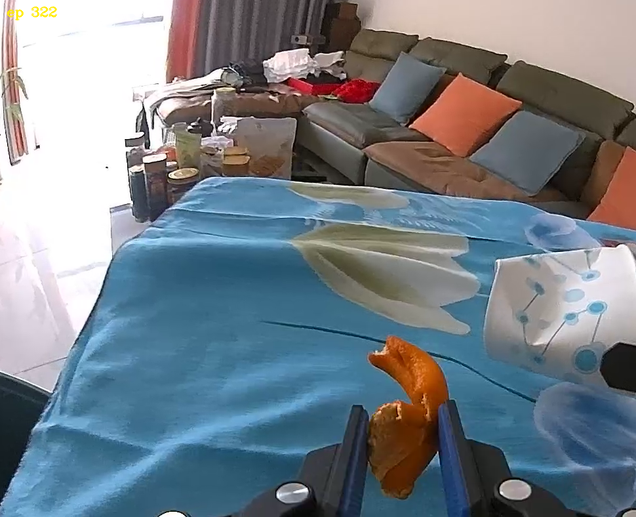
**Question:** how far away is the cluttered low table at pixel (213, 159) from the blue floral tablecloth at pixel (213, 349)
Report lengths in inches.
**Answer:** The 3D distance between the blue floral tablecloth at pixel (213, 349) and the cluttered low table at pixel (213, 159) comes to 35 in.

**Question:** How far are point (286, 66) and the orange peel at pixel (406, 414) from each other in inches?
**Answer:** distance from point (286, 66) to the orange peel at pixel (406, 414) is roughly 114 in

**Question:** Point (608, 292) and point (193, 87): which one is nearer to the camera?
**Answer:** Between point (608, 292) and point (193, 87), the one closer to the camera is point (608, 292).

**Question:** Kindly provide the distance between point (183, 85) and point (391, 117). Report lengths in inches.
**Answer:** The straight-line distance between point (183, 85) and point (391, 117) is 54 in.

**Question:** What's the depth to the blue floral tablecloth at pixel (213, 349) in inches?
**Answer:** From the lens, the blue floral tablecloth at pixel (213, 349) is about 9 in away.

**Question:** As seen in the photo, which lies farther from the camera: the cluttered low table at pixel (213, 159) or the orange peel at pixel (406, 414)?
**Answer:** Between the orange peel at pixel (406, 414) and the cluttered low table at pixel (213, 159), the one that lies farther from the camera is the cluttered low table.

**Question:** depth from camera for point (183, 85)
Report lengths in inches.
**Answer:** Looking through the camera, point (183, 85) is about 93 in away.

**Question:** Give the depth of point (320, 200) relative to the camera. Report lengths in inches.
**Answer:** In this image, the depth of point (320, 200) is roughly 15 in.

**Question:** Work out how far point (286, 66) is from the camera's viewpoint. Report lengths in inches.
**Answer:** From the viewpoint of this photo, point (286, 66) is 104 in away.

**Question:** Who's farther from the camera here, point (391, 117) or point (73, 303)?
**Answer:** Seen from the camera, of point (391, 117) and point (73, 303) the further one is point (391, 117).

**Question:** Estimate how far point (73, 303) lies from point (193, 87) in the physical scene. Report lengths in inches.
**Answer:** The real-world distance between point (193, 87) and point (73, 303) is approximately 59 in.

